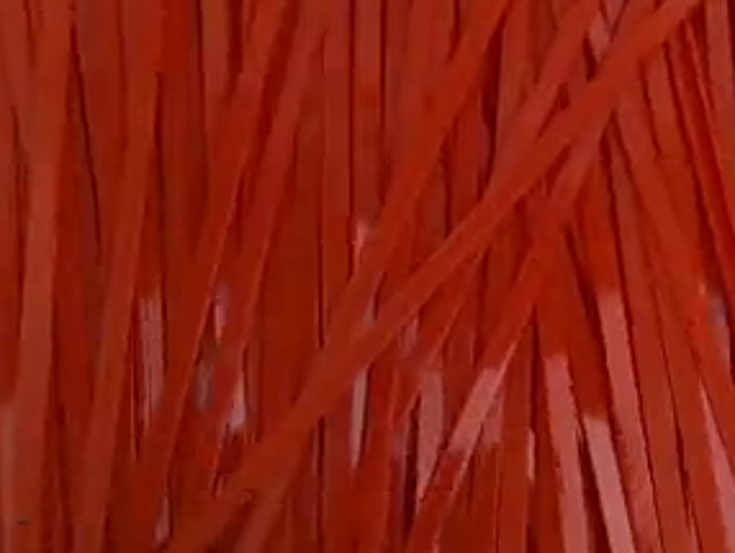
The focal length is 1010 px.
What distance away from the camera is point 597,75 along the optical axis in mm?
230

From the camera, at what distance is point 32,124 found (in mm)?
237

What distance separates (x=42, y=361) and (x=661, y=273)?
0.14 meters

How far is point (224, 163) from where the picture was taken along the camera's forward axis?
229mm

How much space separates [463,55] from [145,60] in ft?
0.23

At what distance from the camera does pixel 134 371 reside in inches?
8.93

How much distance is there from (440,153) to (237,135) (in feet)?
0.15

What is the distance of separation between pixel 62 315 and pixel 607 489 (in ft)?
0.40

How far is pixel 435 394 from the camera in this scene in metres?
0.22

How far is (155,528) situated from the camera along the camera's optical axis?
21.8 cm

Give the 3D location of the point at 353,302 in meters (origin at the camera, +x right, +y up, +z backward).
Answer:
(-0.002, -0.006, -0.222)

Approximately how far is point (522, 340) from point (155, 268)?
0.08 meters

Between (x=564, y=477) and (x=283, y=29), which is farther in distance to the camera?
(x=283, y=29)

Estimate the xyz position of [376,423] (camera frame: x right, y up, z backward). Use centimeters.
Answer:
(0.2, -3.1, -21.8)

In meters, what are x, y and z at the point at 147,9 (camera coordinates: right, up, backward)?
(-0.048, 0.060, -0.236)

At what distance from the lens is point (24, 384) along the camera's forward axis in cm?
22.3

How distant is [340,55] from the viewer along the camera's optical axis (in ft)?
0.78

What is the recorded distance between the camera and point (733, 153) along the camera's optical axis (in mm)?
231

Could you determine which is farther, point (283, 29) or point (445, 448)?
point (283, 29)

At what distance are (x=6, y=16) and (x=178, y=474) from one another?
0.11 metres
